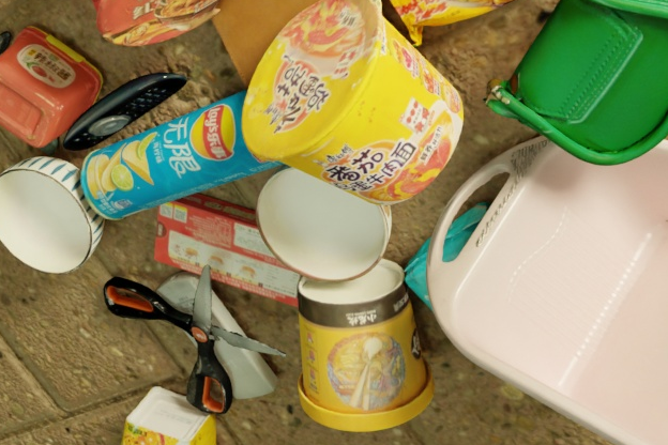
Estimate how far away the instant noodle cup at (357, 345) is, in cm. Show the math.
Opposite edges: (379, 261), (378, 430)
Real size across the view: about 14.7 cm
Size in pixels = sqrt((379 - 378)^2 + (430 - 261)^2) = 169 px
Focal length: about 980 px
Distance from the camera = focal length * real size / size in pixels = 980 * 14.7 / 169 = 85.2 cm
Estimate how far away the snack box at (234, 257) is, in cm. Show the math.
Opposite edges: (155, 228), (298, 275)
Real size across the view: about 14.0 cm
Size in pixels = sqrt((298 - 155)^2 + (275 - 228)^2) = 151 px
Distance from the camera = focal length * real size / size in pixels = 980 * 14.0 / 151 = 90.9 cm
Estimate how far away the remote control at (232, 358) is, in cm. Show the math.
Opposite edges: (175, 274), (262, 396)
Real size across the view: about 14.9 cm
Size in pixels = sqrt((262 - 175)^2 + (396 - 274)^2) = 150 px
Distance from the camera = focal length * real size / size in pixels = 980 * 14.9 / 150 = 97.3 cm
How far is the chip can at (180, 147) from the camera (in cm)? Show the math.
Opposite edges: (86, 199), (243, 134)
Real size across the view: about 14.6 cm
Size in pixels = sqrt((243 - 86)^2 + (199 - 134)^2) = 170 px
Distance from the camera = focal length * real size / size in pixels = 980 * 14.6 / 170 = 84.2 cm
